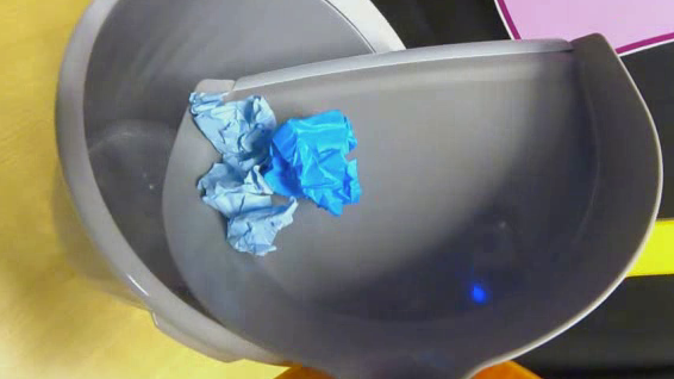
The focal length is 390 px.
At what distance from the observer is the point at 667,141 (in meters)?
0.259

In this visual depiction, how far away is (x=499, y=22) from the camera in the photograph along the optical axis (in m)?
0.301

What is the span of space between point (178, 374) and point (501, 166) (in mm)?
316

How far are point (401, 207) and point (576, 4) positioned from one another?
10.82 inches

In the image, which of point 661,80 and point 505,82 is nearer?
point 505,82

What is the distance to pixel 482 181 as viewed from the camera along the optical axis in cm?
14.6

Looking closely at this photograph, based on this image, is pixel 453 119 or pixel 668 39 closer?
pixel 453 119

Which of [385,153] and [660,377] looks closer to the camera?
[385,153]

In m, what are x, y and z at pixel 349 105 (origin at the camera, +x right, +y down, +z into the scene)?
(0.005, -0.042, 0.167)

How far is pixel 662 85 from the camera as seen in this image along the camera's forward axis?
23.5cm

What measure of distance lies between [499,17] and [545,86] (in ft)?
0.697

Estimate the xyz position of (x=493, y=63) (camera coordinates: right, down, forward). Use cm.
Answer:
(6.7, -6.3, 14.8)

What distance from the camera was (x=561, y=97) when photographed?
139 mm

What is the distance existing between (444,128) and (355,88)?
0.045 meters

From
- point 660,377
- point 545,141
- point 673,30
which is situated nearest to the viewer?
point 545,141

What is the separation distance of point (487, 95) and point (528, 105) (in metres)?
0.018

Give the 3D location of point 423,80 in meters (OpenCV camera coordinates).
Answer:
(0.037, -0.054, 0.157)

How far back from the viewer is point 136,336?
265 mm

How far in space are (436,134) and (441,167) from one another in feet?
0.054

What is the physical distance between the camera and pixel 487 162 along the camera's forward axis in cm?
14.6

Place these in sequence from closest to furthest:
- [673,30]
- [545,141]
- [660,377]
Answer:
[545,141]
[673,30]
[660,377]

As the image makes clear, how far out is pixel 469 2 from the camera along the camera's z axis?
0.999 feet

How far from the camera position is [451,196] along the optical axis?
0.149 metres
